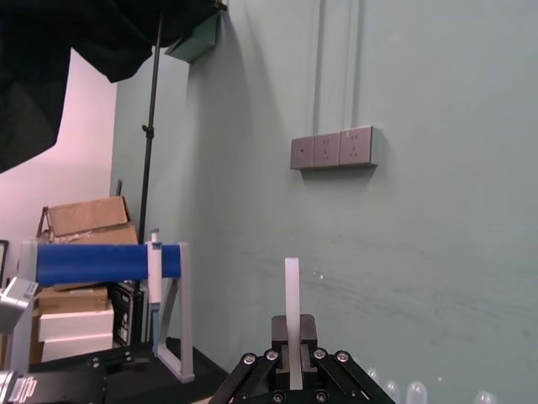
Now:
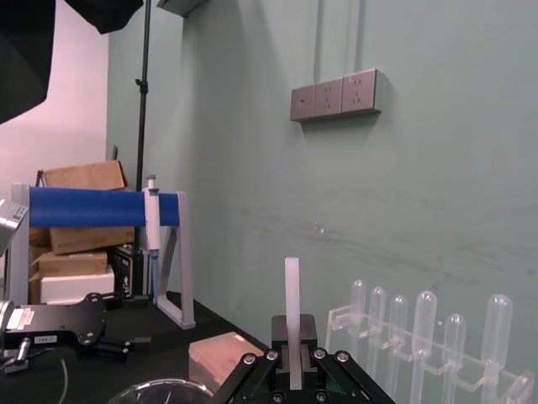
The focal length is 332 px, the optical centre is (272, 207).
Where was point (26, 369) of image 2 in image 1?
out of view
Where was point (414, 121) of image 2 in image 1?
[409, 177]
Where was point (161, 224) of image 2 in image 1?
[163, 276]
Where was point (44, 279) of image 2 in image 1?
[43, 317]
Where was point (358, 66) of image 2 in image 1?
[355, 122]
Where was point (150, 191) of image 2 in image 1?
[153, 245]
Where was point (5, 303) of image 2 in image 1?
[9, 374]
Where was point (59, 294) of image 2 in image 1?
[57, 332]
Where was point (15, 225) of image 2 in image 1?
[26, 304]
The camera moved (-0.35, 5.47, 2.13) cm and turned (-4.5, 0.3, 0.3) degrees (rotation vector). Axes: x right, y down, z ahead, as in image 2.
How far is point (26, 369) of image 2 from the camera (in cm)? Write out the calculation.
In image 1: out of view, so can't triangulate
Depth by eye ≈ 49.1 cm
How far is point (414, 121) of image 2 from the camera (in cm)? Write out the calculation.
In image 1: (409, 177)
Lens distortion: small
Corrected for the turn = (409, 177) rotated by (4.5, -0.3, -0.3) degrees = (408, 150)
Shift in y = 150 - 121 = 29 px
Pixels from centre = 150 - 207 = -57 px
Depth = (focal length · move down - pixels from centre · move ahead) / shift = (332 · 5.47 - (-57) · 2.13) / 29 = (1816.04 - (-121.41)) / 29 = 1937.45 / 29 = 66.8 cm
